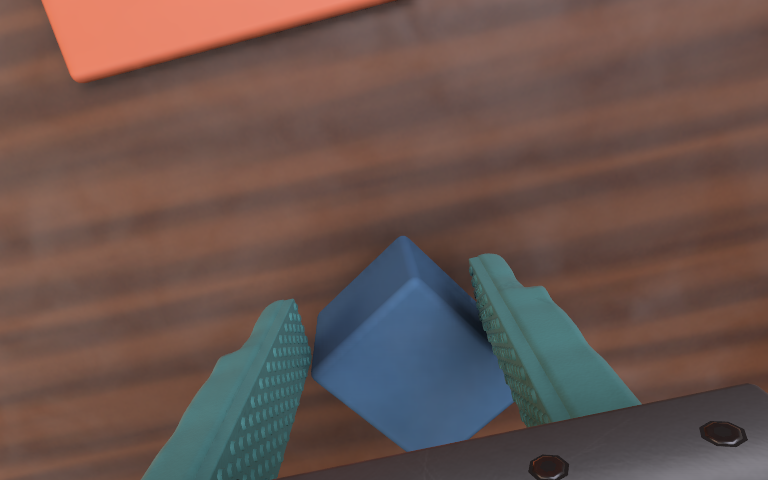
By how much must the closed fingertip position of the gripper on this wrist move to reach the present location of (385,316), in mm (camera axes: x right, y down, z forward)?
(-1, 0, -19)

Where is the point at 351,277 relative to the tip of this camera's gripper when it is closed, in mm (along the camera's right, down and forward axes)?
(-16, -8, 48)

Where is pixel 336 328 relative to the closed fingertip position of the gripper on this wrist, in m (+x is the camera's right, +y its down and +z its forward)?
(-0.018, 0.007, -0.001)

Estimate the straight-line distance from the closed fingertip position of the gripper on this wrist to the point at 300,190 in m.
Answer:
0.069

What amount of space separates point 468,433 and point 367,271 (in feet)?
0.225

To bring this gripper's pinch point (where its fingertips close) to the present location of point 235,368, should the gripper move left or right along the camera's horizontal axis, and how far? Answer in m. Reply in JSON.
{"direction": "left", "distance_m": 0.040}

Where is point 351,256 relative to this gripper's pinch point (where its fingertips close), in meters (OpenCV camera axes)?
(-0.016, -0.017, 0.045)

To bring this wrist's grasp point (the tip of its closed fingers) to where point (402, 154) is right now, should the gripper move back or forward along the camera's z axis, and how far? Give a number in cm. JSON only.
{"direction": "forward", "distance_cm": 3.3}

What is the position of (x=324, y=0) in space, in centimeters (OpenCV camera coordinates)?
(-2.2, -8.9, 19.5)

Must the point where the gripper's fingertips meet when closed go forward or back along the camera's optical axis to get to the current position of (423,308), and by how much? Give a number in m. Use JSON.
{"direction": "back", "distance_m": 0.019}

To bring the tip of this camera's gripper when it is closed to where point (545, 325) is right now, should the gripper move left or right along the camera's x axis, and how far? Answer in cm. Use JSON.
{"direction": "right", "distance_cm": 3.5}

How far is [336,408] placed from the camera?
0.818ft

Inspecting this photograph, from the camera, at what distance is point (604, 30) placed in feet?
0.671

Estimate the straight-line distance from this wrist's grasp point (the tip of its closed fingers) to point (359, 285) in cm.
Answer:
1.8

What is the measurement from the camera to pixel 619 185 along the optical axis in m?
0.221

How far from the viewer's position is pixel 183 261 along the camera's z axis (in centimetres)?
23.0

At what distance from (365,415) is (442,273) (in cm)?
6.0

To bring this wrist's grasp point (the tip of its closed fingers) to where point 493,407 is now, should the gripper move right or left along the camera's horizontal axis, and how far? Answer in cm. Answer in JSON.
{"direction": "right", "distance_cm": 3.6}

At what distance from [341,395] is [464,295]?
0.062 metres

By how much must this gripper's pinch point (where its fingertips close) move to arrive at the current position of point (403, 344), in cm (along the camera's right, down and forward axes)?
(0.5, 0.9, -1.5)
